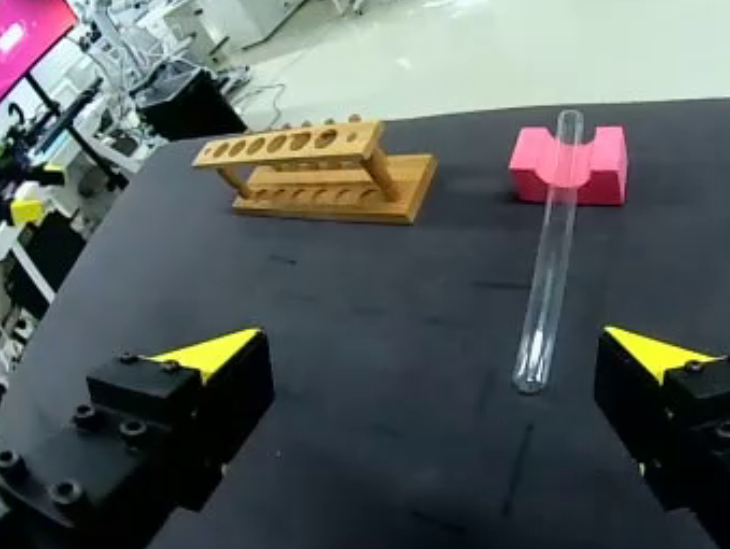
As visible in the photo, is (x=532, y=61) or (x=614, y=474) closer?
(x=614, y=474)

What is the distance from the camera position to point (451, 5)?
2.297m

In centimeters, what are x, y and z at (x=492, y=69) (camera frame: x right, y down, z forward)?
(53.9, -88.0, 176.9)

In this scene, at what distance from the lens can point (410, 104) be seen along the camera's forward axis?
6.246 ft

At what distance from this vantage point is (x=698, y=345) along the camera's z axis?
20.5cm

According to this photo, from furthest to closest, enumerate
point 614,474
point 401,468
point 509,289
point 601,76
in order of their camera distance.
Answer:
point 601,76
point 509,289
point 401,468
point 614,474

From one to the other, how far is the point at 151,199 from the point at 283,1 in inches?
146.89

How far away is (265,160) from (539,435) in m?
0.302

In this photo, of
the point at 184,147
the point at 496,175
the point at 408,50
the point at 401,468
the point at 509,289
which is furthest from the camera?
the point at 408,50

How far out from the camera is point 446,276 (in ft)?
1.066

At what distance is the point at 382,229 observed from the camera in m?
0.384

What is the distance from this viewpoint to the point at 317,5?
11.377 feet

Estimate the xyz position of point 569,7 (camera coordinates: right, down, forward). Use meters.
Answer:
(0.971, -1.277, 1.761)

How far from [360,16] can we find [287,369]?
3.095 meters

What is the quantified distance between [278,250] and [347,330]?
133 millimetres

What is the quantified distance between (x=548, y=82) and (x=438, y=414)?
1662mm

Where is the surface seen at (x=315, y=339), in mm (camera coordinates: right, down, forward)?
(-39, 51, 355)

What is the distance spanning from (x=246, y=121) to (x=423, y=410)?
105.19 inches

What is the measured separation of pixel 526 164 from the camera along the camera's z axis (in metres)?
0.295

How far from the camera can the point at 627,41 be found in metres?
1.454

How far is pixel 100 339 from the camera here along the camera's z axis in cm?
53.0

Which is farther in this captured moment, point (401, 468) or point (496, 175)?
point (496, 175)
